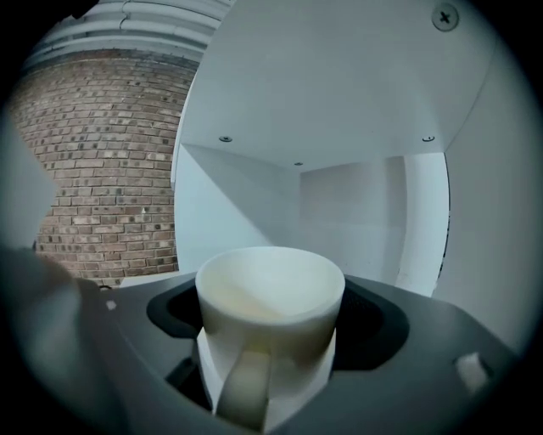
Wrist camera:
Query: Where in the image do you see the white shelf, and how far from the camera (in m)? Don't guess: give 'skip' if it isn't shown.
Result: (340,212), 0.28 metres
